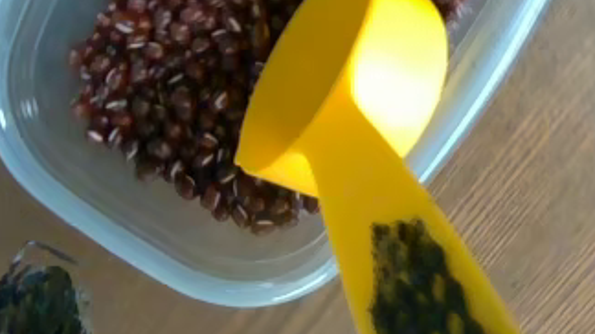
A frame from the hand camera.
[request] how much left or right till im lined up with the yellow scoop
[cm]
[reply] Left by 0.3 cm
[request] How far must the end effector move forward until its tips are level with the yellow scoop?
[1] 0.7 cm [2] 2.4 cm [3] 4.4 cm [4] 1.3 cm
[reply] 3
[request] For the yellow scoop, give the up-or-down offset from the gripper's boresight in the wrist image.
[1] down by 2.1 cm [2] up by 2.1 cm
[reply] 2
